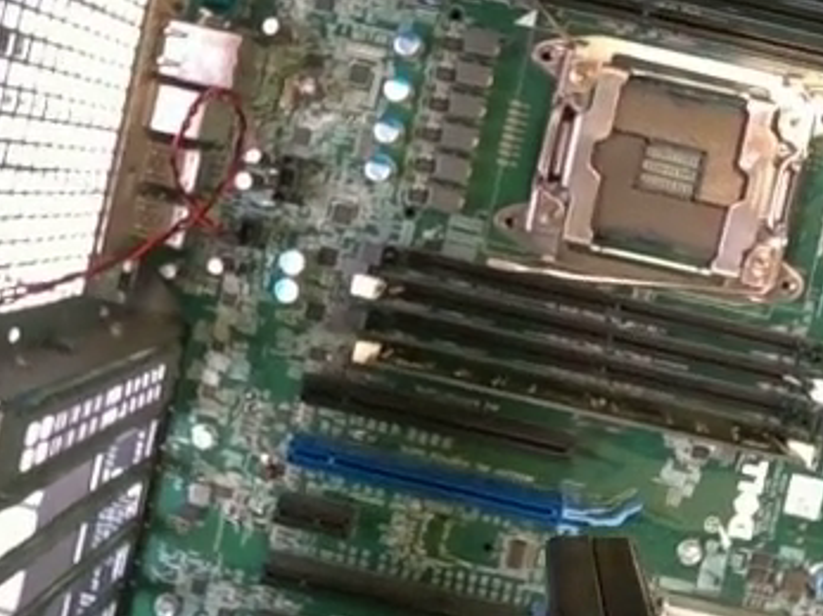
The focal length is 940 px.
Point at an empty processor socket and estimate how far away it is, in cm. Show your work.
Location: (662, 171)
Edges: (543, 142), (794, 196)
Apparent span = sqrt((794 - 543)^2 + (196 - 142)^2) = 257 px
Physical span: about 8.2 cm
Depth = focal length * physical span / apparent span = 940 * 8.2 / 257 = 30.0 cm
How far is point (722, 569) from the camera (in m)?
0.304
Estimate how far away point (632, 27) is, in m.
0.305
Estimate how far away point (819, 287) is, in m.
0.303
